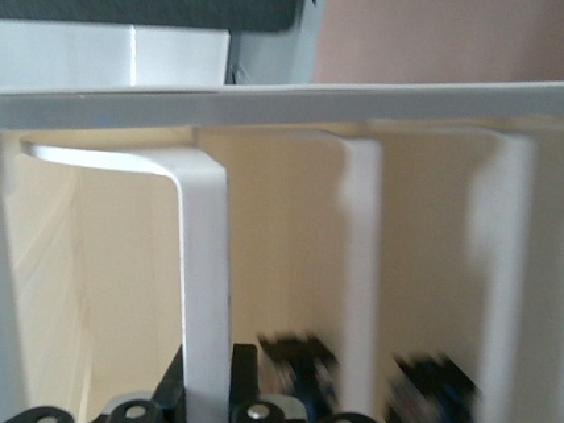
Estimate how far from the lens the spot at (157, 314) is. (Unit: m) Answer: 0.336 meters.
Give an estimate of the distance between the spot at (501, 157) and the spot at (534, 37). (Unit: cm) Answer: 15.2 centimeters.
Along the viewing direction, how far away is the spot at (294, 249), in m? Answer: 0.241 meters.
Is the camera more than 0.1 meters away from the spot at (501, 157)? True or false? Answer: True.
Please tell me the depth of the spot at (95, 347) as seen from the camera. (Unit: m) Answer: 0.333 meters.
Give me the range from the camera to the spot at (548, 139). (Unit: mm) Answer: 246 millimeters.
